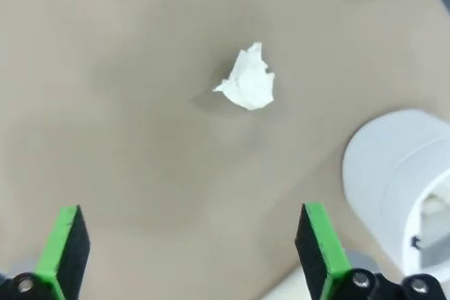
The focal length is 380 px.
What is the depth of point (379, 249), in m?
0.449
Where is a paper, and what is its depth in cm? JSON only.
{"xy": [247, 87], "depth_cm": 32.7}
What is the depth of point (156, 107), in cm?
35.5
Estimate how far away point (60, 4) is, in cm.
31.4
